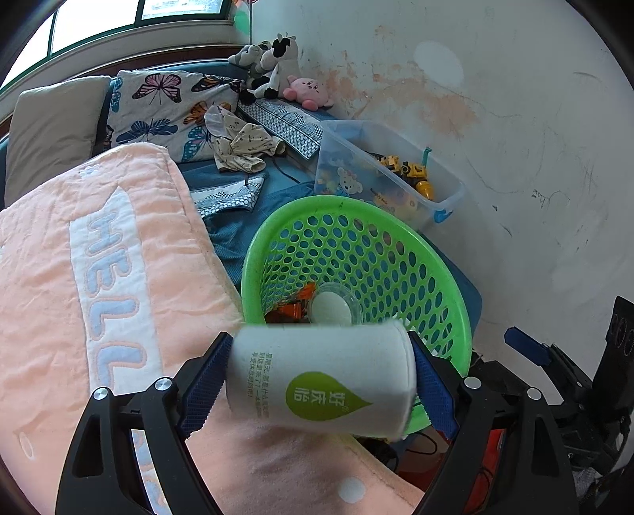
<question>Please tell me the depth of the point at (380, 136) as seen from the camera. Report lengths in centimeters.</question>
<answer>80 centimeters.</answer>
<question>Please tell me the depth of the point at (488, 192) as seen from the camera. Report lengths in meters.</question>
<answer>0.61 meters.</answer>
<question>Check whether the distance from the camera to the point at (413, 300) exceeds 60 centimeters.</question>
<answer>No.</answer>
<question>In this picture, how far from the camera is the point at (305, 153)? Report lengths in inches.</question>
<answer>31 inches.</answer>
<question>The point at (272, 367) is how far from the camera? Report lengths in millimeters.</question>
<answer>100 millimeters.</answer>
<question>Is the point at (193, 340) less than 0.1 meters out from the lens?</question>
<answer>No.</answer>
